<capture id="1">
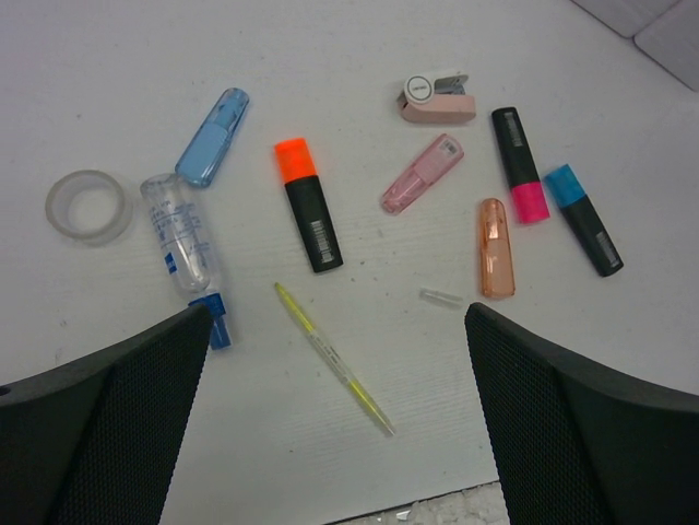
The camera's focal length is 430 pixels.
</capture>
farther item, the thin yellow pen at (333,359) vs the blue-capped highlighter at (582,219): the blue-capped highlighter
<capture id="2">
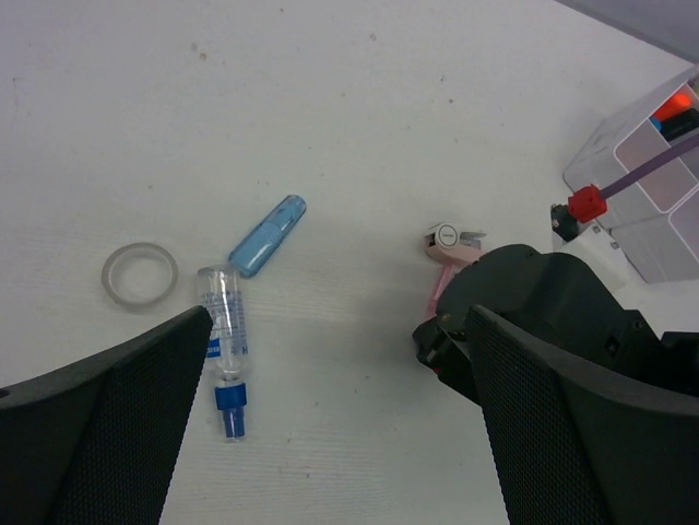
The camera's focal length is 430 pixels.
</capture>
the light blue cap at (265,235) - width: 0.023 meters
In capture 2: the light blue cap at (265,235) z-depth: 0.353 meters
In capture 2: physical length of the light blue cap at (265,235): 0.085 meters
